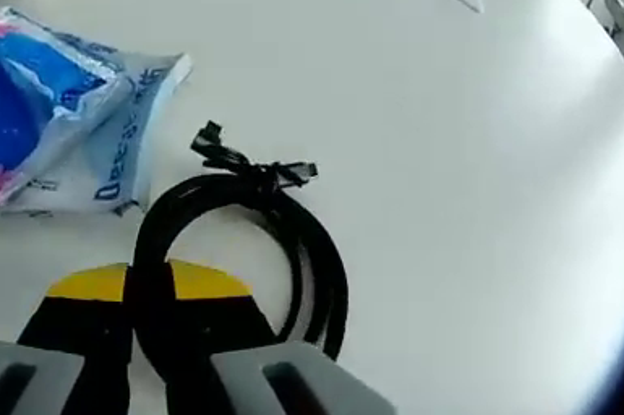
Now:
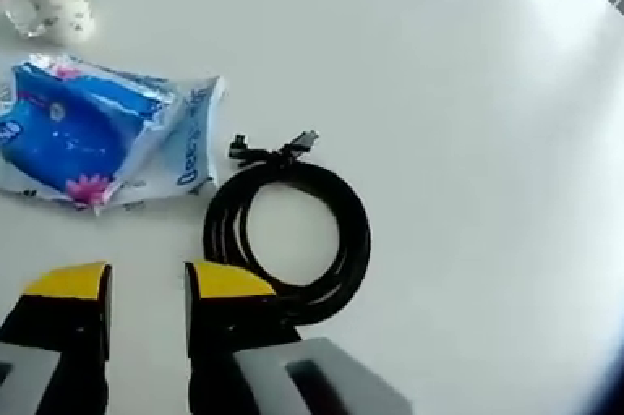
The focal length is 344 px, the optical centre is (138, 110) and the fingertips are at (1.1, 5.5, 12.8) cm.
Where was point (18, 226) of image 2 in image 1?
out of view
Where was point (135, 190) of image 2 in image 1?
[43, 193]
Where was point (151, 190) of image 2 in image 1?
[63, 198]
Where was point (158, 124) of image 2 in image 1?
[77, 111]
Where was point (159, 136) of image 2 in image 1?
[82, 125]
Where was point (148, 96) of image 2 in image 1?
[85, 69]
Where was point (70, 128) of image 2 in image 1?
out of view
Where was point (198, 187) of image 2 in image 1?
[121, 207]
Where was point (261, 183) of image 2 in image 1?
[209, 209]
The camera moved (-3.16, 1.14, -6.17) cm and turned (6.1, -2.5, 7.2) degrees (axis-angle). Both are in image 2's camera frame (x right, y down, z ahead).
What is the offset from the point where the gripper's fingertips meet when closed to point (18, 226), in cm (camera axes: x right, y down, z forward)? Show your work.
Same point in image 1: out of view, so can't triangulate
Depth ≈ 23.6 cm
Right of the camera ≈ -9.0 cm
Down from the camera ≈ 8.7 cm
From the fingertips = (right, down, depth) - fingertips = (-9.0, 8.7, 23.6) - (1.1, 5.5, 12.8) = (-10.1, 3.2, 10.8) cm
Between the fingers? no
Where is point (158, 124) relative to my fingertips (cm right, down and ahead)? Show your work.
Same point in image 1: (77, 111)
Lens distortion: small
Without the rotation = (77, 111) rotated by (-6.1, 2.5, -7.2) degrees = (95, 154)
Parallax in x = 95 - 158 = -63 px
Pixels from centre = 95 - 138 = -43 px
Depth = (focal length × move right - pixels from centre × move ahead) / parallax = (344 × (-3.16) - (-43) × (-6.17)) / (-63) = (-1087.04 - 265.31) / (-63) = -1352.35 / (-63) = 21.5 cm
Right of the camera = (x - centre x) × depth / focal length = (158 - 138) × 21.5 / 344 = 1.2 cm
Down from the camera = (y - centre y) × depth / focal length = (124 - 110) × 21.5 / 344 = 0.9 cm
From the fingertips = (right, down, depth) - fingertips = (1.2, 0.9, 21.5) - (1.1, 5.5, 12.8) = (0.1, -4.6, 8.7) cm
Between the fingers? no
